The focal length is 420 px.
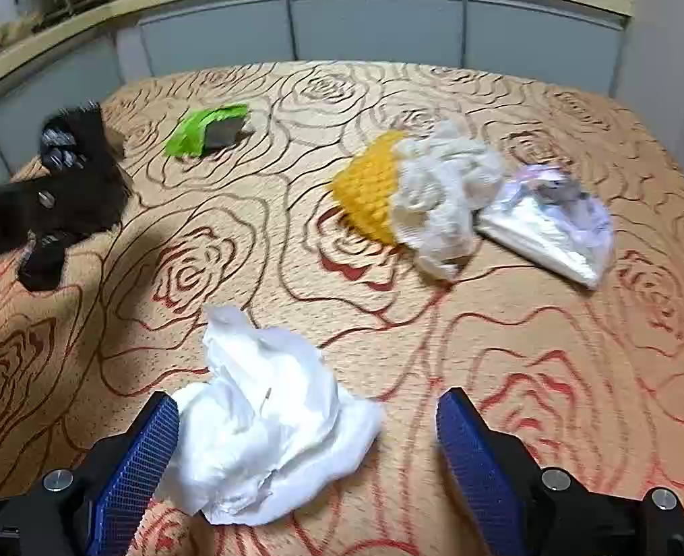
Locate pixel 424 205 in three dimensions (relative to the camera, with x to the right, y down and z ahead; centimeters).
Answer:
(3.6, -3.2, 17.9)

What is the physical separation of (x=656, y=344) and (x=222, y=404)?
0.658 ft

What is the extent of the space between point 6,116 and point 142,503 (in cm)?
76.4

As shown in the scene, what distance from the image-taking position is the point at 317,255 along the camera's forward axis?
21.3 cm

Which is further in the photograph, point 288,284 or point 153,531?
point 288,284

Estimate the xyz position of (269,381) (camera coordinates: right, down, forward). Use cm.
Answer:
(-2.3, 3.3, 12.9)

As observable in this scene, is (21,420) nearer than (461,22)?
Yes

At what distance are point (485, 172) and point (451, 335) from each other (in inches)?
3.36

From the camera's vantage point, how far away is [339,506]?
0.127 meters

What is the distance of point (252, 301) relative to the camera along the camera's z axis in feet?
0.636

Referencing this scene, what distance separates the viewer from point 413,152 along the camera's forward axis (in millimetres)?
205

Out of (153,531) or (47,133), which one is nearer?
(153,531)

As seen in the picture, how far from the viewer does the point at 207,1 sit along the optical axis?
28.46 inches

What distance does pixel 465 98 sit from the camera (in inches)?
14.10

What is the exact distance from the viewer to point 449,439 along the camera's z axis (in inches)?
4.38

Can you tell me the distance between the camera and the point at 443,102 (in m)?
0.349

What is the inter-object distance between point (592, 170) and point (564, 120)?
0.299 ft

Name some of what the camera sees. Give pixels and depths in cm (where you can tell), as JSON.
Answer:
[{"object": "crumpled white tissue", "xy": [265, 429], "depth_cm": 11.6}, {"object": "clear plastic bag", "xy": [554, 227]}, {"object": "white cloth", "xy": [447, 193], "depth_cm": 17.3}, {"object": "green wrapper", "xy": [207, 129], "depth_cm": 28.6}]
